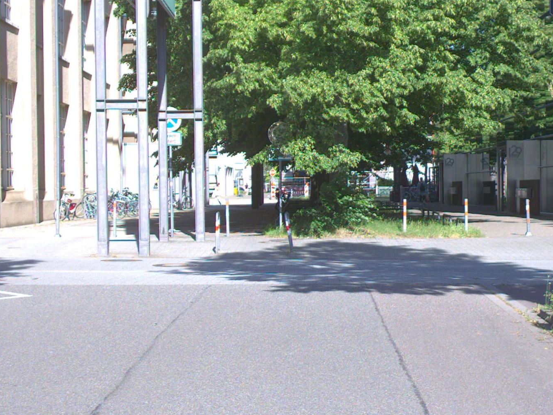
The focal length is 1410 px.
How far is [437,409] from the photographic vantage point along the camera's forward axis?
364 inches

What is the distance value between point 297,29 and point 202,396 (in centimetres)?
2223

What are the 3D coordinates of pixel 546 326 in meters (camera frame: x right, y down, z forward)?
(2.63, 1.16, 13.72)

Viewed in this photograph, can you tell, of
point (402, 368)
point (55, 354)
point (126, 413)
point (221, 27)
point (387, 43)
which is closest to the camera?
point (126, 413)

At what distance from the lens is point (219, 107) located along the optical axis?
36652mm

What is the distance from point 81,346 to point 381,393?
3.52 metres

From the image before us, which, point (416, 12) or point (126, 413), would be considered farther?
point (416, 12)

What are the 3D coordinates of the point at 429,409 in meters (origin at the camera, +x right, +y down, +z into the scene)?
(1.00, 1.31, 9.18)

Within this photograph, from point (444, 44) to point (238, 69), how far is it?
17.6ft

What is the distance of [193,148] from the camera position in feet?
136

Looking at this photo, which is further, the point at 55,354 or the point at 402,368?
the point at 55,354

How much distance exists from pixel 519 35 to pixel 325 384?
27.9m

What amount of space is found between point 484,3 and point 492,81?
3.16m

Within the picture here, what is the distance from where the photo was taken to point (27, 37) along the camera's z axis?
46618 millimetres

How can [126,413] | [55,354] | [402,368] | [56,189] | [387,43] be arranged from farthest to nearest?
[56,189]
[387,43]
[55,354]
[402,368]
[126,413]

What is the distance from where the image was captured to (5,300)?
16.5 metres

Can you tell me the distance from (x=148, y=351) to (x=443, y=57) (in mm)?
23000

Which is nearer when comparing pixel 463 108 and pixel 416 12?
pixel 416 12

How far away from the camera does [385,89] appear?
31.5 metres

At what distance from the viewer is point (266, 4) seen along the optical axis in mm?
33265

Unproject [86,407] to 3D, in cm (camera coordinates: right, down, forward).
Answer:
(-127, 132, 947)

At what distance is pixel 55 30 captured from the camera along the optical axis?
177 ft

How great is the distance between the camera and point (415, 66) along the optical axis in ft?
105
